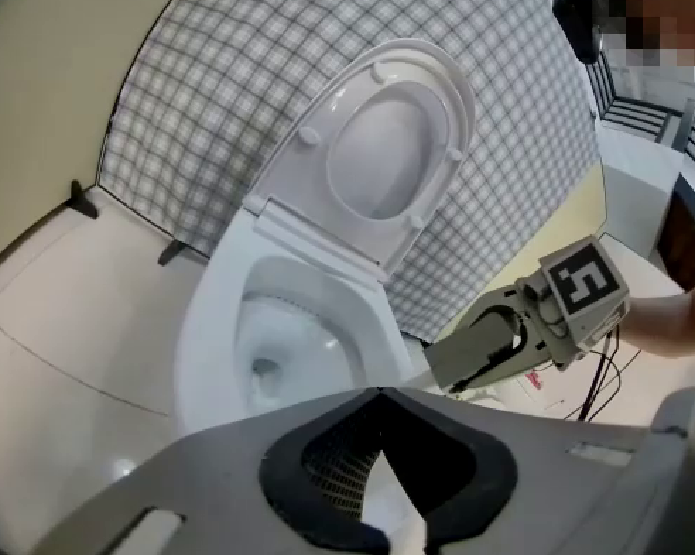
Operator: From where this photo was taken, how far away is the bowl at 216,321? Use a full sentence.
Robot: Relative to the camera, the bowl at 216,321 sits at a depth of 19.9 centimetres.
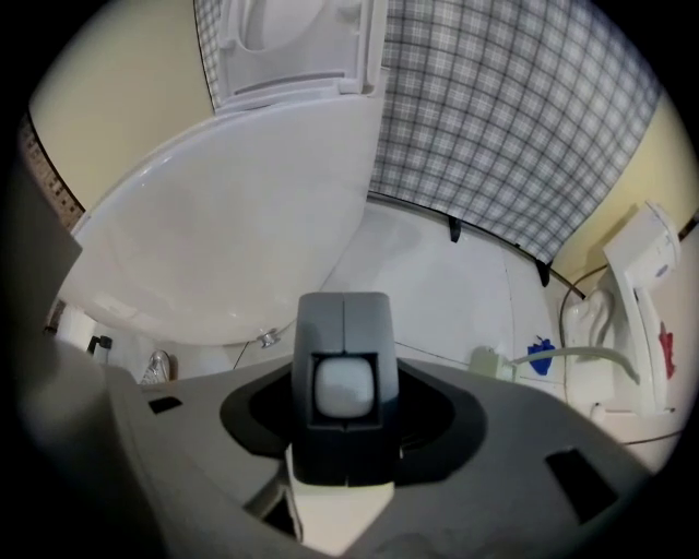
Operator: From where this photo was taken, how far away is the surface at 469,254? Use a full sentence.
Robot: Relative to the camera, the surface at 469,254 sits at a depth of 57.0 centimetres.
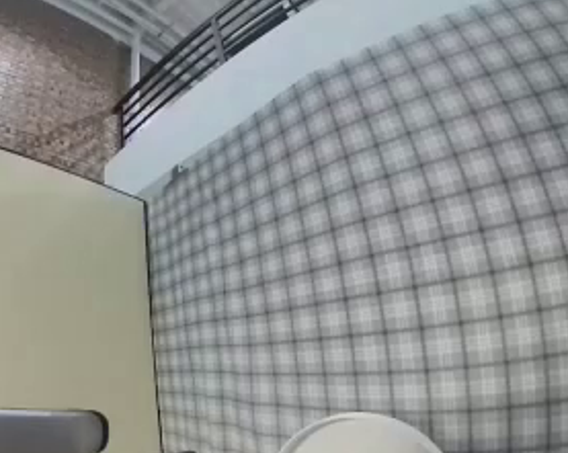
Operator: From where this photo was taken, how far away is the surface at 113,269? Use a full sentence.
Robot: Relative to the camera, the surface at 113,269 sits at a depth of 104.9 centimetres.
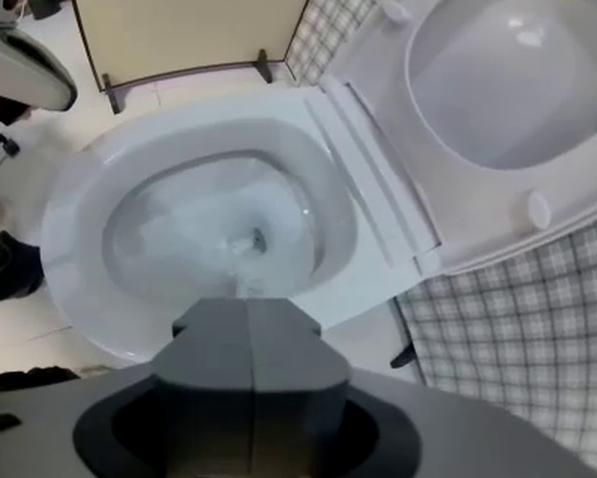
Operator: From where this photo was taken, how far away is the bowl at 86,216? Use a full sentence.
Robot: Relative to the camera, the bowl at 86,216 sits at a depth of 19.1 centimetres.
